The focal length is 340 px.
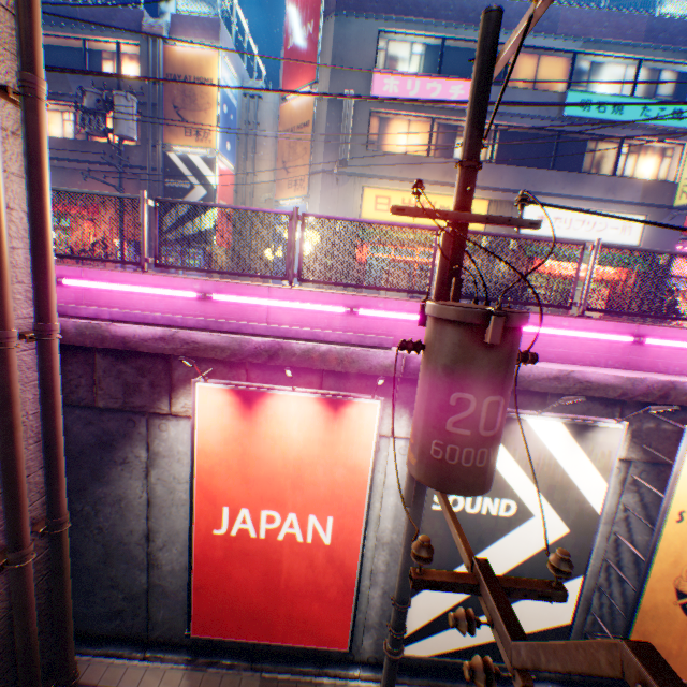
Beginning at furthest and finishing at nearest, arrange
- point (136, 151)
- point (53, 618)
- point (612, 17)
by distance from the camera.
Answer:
point (136, 151) → point (612, 17) → point (53, 618)

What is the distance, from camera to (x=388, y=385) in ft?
18.0

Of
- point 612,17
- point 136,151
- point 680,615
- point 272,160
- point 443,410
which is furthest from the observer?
point 272,160

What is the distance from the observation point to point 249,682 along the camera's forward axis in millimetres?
6211

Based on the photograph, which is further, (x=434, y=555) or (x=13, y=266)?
(x=434, y=555)

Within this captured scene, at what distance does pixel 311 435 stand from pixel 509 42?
489 centimetres

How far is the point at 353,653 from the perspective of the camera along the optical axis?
649 centimetres

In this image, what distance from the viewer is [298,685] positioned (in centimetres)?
624

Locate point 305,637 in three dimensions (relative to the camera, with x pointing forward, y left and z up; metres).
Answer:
(5.61, 0.62, -4.80)

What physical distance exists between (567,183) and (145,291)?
17.3 meters

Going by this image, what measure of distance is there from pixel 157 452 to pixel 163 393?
3.53 ft

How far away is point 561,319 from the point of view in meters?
5.61

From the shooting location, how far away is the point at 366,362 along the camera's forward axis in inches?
206

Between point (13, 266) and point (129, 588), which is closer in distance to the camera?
point (13, 266)

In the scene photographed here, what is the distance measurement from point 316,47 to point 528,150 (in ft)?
33.7

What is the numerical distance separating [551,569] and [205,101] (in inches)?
841

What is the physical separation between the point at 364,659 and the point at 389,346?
610 centimetres

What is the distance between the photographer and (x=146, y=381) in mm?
5500

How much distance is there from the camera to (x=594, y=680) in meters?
6.54

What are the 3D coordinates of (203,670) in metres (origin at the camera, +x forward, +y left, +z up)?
(6.32, 2.58, -6.01)

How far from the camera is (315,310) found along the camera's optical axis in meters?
5.62

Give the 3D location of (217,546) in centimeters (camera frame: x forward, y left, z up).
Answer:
(532, 195, -315)

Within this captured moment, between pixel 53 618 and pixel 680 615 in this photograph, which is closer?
pixel 53 618
